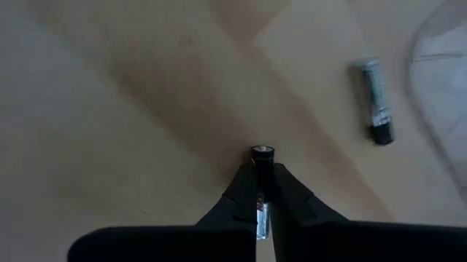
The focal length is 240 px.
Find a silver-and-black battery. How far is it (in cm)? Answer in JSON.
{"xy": [380, 124], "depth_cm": 11.6}
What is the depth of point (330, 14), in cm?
10.2
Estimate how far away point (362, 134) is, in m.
0.120
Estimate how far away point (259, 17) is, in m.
0.096
